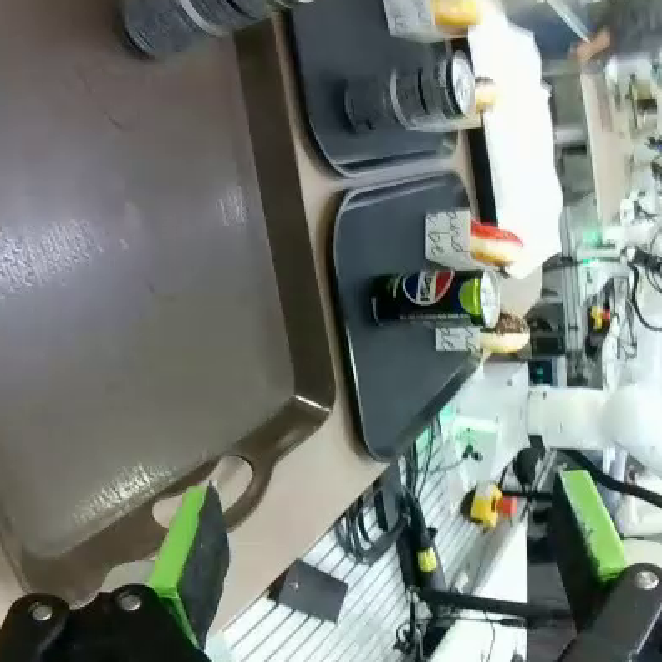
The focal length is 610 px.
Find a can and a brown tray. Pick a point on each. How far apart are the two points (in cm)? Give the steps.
Can: pixel (448, 296), depth ~ 52.3 cm
Brown tray: pixel (126, 316), depth ~ 33.3 cm
Difference in the image plane ~ 21.7 cm
Depth difference = 52.3 - 33.3 = 19.0 cm
Total distance = sqrt(difference in the image plane**2 + depth difference**2) = sqrt(21.7**2 + 19.0**2) = 28.8 cm
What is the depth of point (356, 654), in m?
0.820
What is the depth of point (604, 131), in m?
2.516
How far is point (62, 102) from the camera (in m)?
0.294
